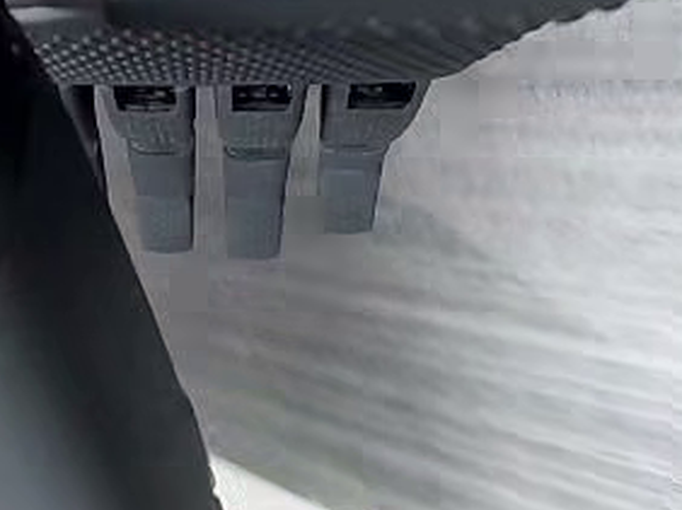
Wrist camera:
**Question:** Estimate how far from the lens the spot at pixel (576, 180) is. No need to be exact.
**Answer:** 25 inches

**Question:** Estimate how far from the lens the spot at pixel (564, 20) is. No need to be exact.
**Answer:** 3 inches

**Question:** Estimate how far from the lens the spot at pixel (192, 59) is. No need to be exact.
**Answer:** 4 inches

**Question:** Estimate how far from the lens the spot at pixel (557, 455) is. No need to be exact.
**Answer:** 26 inches

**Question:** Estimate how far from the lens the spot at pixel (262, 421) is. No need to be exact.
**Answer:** 33 inches

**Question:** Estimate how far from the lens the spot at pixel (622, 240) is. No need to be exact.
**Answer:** 24 inches

